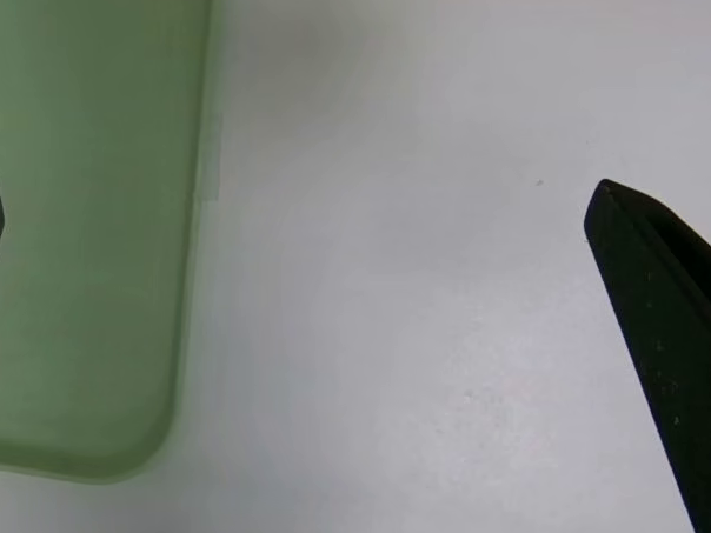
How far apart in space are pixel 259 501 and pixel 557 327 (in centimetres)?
12.9

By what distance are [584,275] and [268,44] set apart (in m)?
0.143

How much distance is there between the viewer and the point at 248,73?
0.923ft

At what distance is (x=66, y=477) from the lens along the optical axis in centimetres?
28.7

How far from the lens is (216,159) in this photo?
28.3 cm

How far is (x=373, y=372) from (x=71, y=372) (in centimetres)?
11.6

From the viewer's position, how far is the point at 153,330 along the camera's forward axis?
28.5 cm

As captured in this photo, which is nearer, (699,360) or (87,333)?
(699,360)

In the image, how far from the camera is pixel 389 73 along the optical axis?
28.5 centimetres

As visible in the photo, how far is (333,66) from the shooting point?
28.4 centimetres

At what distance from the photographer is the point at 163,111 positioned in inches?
10.97

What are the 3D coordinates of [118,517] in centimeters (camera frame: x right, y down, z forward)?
(-9.3, 9.8, 29.1)

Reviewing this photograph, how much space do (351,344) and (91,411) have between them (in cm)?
10.4

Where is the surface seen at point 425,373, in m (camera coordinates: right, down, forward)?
(0.025, 0.040, 0.295)

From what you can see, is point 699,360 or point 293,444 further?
point 293,444

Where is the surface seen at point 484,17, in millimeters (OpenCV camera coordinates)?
(45, -90, 286)

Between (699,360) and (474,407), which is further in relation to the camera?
(474,407)

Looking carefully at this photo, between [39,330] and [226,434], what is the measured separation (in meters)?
0.083

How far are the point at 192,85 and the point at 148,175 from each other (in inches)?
1.48

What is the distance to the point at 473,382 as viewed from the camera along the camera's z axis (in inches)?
11.67

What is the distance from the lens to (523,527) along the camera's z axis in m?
0.302
